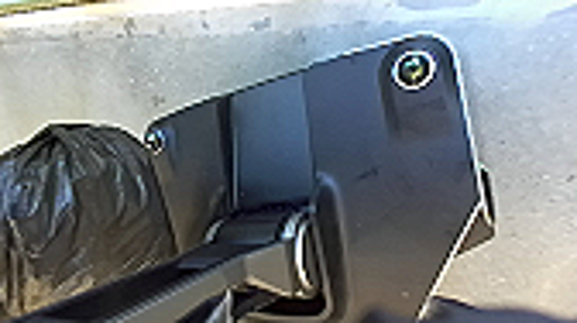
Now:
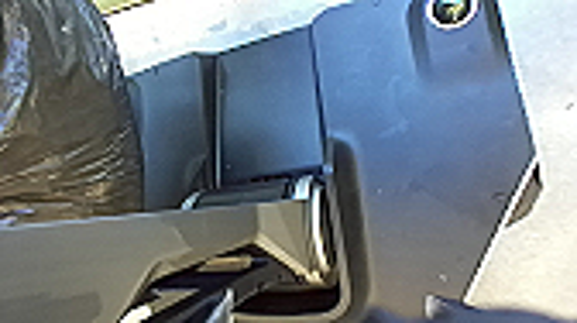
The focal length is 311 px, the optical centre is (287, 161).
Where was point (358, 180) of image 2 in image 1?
[340, 215]
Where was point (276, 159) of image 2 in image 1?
[281, 189]
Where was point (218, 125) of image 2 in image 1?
[235, 159]
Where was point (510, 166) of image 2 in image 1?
[458, 208]
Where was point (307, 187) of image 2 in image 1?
[294, 227]
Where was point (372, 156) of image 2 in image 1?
[351, 196]
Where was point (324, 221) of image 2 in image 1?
[309, 251]
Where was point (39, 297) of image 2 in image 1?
out of view
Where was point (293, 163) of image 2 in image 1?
[292, 193]
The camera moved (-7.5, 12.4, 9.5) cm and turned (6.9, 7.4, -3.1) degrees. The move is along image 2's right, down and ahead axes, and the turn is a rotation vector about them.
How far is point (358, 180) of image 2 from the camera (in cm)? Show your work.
In image 1: (340, 215)
Lens distortion: small
With the camera's turn undone = (340, 215) rotated by (-6.9, -7.4, 3.1) degrees = (296, 255)
Parallax in y = 255 - 180 = 75 px
Pixels from centre = 255 - 161 = 94 px
Depth = (focal length × move down - pixels from centre × move ahead) / parallax = (311 × 12.4 - 94 × 9.5) / 75 = (3856.4 - 893) / 75 = 2963.4 / 75 = 39.5 cm
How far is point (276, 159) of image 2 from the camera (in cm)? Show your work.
In image 1: (281, 189)
Lens distortion: small
With the camera's turn undone = (281, 189) rotated by (-6.9, -7.4, 3.1) degrees = (237, 226)
Parallax in y = 226 - 159 = 67 px
Pixels from centre = 226 - 161 = 65 px
Depth = (focal length × move down - pixels from centre × move ahead) / parallax = (311 × 12.4 - 65 × 9.5) / 67 = (3856.4 - 617.5) / 67 = 3238.9 / 67 = 48.3 cm
